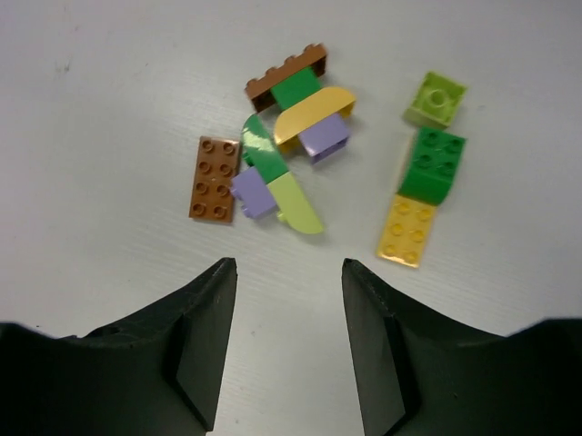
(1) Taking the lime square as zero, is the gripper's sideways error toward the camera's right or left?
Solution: left
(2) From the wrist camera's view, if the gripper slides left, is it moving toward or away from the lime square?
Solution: away from
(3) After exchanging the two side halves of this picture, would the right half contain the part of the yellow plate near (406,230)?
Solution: no
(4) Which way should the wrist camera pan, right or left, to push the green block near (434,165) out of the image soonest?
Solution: left
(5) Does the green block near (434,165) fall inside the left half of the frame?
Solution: no
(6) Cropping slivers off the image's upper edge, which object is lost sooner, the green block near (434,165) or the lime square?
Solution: the lime square
